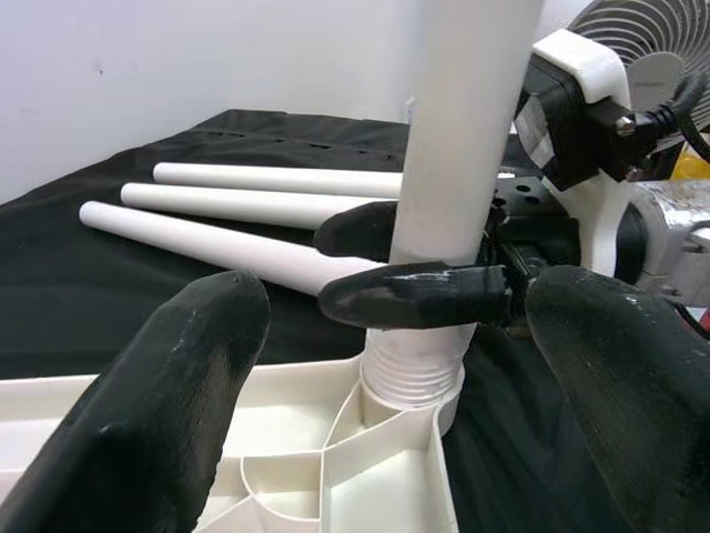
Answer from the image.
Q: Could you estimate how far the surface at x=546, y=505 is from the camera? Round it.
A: Maybe 0.22 m.
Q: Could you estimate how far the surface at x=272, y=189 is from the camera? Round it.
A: Maybe 0.44 m.
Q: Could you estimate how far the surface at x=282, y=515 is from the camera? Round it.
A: Maybe 0.20 m.
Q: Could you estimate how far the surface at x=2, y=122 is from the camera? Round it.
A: Maybe 0.45 m.
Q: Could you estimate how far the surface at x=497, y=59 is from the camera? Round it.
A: Maybe 0.14 m.
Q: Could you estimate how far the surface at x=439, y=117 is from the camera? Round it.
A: Maybe 0.15 m.
